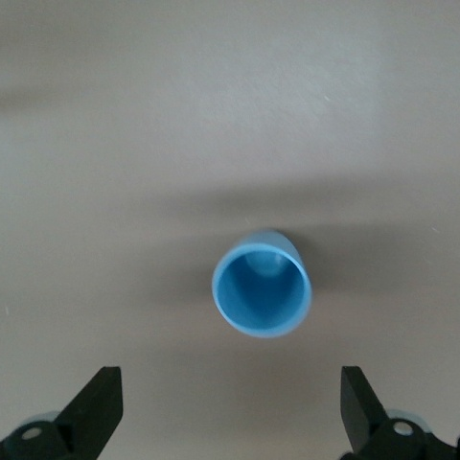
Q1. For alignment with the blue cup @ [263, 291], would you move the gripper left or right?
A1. right

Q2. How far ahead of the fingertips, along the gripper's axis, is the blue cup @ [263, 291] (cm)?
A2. 22.3 centimetres

